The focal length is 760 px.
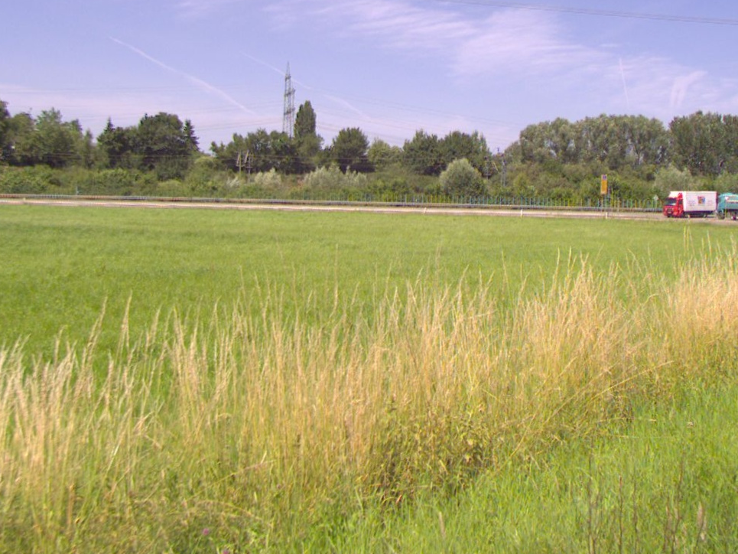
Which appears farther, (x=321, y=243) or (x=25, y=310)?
(x=321, y=243)

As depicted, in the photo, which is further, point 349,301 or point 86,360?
point 349,301

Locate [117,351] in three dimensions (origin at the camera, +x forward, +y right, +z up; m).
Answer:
(12.26, -3.99, -1.13)

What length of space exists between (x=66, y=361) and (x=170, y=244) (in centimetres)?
2139

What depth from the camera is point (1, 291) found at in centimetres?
1860

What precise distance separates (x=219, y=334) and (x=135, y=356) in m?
1.79

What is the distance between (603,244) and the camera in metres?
42.3

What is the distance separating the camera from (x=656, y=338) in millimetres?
6466

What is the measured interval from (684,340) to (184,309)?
40.4ft

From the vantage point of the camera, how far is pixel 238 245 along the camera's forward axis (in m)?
33.4

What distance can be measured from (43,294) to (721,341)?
1571 centimetres

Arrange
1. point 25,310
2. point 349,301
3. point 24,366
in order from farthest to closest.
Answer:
1. point 349,301
2. point 25,310
3. point 24,366

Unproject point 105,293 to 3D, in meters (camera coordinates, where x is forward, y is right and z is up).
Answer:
(19.36, -6.62, -0.39)

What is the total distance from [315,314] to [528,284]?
8.32m

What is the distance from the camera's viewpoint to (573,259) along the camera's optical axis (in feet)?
104

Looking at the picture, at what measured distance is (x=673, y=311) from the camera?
6.51 meters

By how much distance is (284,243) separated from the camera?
3501 cm

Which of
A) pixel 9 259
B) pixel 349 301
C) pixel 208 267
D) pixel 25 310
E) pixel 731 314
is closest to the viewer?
pixel 731 314

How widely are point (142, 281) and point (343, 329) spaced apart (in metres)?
8.75

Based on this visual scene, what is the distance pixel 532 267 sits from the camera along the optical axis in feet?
93.8

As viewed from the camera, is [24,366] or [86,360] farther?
[86,360]

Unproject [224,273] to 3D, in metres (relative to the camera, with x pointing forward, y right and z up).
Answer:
(23.37, -4.40, 0.12)

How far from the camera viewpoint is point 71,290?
2015 cm
